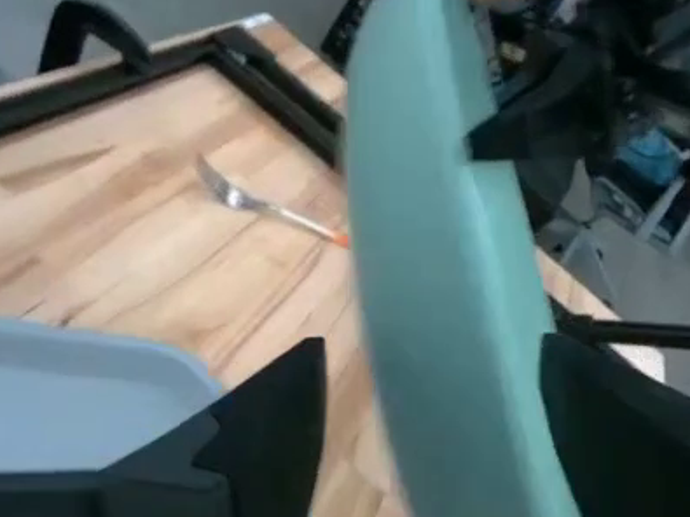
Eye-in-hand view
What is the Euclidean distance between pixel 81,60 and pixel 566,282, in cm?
approximately 65.8 cm
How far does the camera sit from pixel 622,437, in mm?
approximately 75 mm
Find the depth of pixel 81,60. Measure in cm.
approximately 56.2 cm
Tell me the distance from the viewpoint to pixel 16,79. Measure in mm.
approximately 1676 mm
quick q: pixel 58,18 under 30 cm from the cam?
no
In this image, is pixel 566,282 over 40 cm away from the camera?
yes
